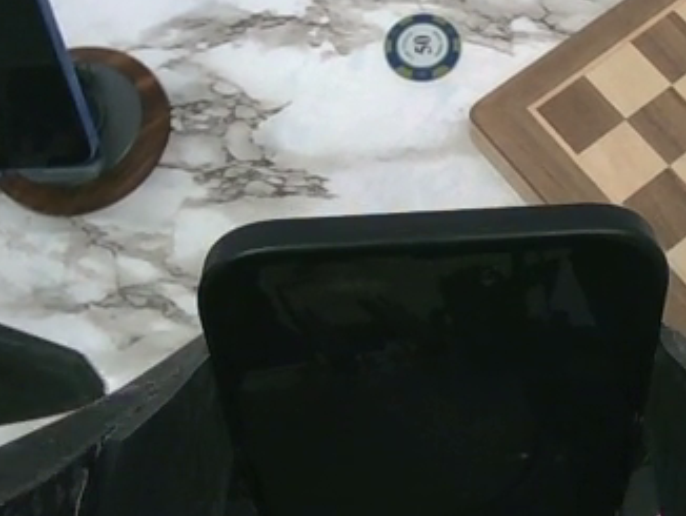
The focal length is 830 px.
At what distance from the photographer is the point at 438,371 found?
0.132 meters

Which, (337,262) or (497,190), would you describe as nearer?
(337,262)

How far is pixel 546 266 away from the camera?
0.388ft

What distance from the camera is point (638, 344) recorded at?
0.414 feet

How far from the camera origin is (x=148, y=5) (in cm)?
46.7

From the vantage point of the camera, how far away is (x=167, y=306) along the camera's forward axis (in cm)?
40.8

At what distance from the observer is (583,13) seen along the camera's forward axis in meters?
0.425

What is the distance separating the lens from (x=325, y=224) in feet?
0.398

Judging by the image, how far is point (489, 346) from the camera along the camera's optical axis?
0.420ft

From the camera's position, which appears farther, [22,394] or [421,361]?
[22,394]

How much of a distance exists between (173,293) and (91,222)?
2.29 inches

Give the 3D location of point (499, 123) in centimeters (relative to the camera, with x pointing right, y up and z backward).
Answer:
(7.4, 6.4, -38.4)

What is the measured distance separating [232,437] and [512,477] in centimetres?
5.0

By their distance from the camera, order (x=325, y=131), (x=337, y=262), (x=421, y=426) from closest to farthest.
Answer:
(x=337, y=262), (x=421, y=426), (x=325, y=131)

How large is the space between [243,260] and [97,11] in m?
0.393

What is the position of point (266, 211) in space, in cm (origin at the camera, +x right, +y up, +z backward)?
(-3.6, 2.3, -41.5)

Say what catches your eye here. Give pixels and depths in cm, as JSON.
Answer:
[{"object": "round brown stand", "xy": [116, 118], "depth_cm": 43.2}, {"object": "small chip", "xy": [424, 47], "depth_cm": 43.0}, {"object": "black phone", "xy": [432, 449], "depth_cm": 14.3}]

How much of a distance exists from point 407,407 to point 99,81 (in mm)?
350
